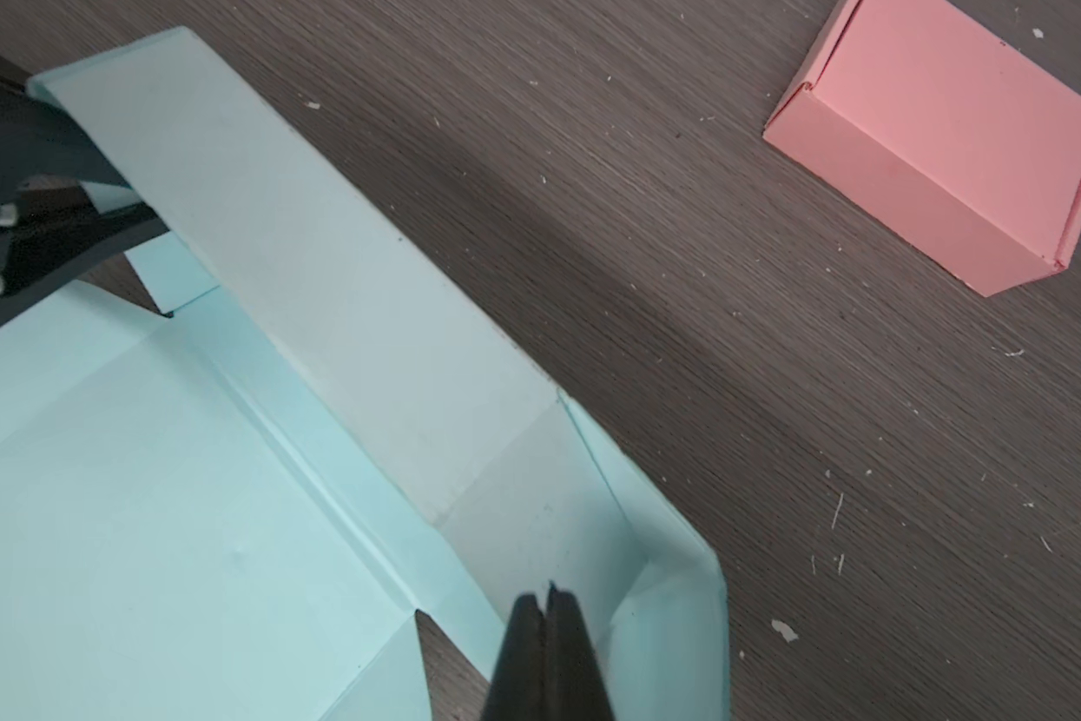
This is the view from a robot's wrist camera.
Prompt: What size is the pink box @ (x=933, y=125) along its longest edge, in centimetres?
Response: 15.2

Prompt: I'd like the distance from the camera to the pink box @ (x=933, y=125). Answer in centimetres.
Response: 28.8

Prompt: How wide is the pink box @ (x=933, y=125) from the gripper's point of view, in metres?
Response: 0.108

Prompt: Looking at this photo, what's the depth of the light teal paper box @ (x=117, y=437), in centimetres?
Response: 21.9

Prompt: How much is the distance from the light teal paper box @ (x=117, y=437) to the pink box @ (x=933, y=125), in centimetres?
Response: 38.1

